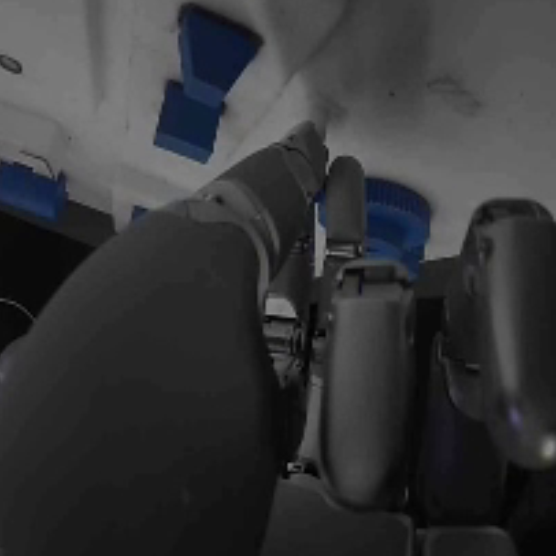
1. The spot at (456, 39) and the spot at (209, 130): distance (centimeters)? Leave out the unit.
8.0
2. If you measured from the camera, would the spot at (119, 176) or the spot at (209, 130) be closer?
spot at (209, 130)
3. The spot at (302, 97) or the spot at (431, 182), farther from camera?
spot at (431, 182)
